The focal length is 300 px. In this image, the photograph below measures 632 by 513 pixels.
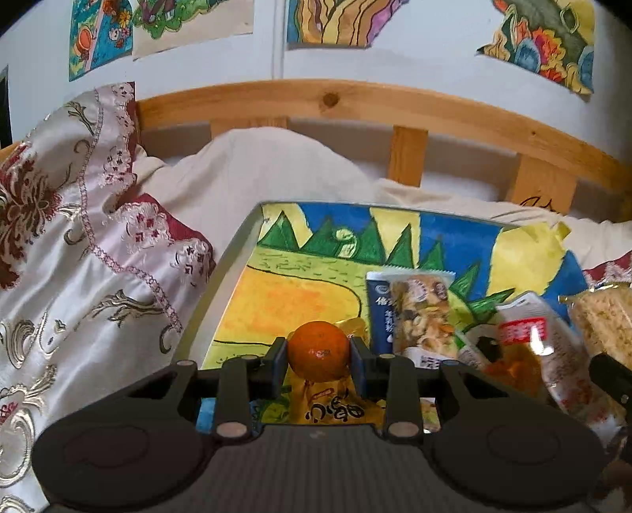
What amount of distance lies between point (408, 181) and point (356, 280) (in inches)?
7.38

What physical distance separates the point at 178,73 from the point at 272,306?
1.464 ft

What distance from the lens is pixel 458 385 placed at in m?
0.076

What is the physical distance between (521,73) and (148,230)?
547mm

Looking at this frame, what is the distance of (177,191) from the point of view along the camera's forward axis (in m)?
0.281

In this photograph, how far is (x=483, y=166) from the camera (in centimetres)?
35.0

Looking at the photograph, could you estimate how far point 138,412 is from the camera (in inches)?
2.28

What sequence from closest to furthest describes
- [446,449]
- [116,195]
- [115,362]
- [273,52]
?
[446,449]
[115,362]
[116,195]
[273,52]

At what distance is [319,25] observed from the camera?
31.3 centimetres

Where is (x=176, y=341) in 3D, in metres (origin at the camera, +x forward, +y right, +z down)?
(0.224, -0.120, 0.057)

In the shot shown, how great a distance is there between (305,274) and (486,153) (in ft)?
1.003

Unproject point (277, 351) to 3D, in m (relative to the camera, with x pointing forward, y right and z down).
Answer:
(0.124, -0.018, 0.034)

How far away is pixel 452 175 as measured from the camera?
369mm

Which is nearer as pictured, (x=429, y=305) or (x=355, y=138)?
(x=429, y=305)

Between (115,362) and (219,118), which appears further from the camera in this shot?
(219,118)

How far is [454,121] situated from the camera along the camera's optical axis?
0.308 meters

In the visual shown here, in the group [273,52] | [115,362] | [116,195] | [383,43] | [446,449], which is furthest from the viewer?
[273,52]

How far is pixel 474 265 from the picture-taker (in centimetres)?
27.3

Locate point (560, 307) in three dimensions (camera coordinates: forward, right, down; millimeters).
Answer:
(216, 241, 33)

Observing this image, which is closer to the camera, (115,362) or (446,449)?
(446,449)

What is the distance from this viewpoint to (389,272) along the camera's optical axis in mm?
271

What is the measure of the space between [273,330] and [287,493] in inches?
7.61

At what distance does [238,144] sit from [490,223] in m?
0.307
